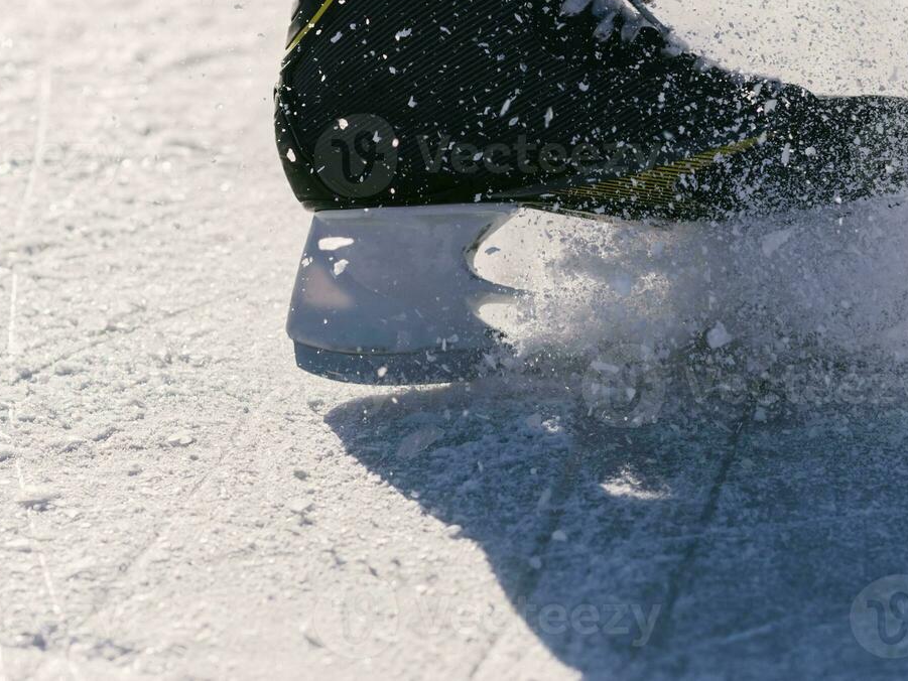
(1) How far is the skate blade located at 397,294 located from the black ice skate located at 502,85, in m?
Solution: 0.108
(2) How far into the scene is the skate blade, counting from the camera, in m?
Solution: 0.897
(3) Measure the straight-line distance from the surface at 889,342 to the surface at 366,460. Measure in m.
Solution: 0.248
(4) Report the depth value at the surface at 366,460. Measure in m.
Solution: 0.840
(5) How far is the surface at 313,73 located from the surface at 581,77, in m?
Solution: 0.123
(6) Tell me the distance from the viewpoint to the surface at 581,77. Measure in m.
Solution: 0.901
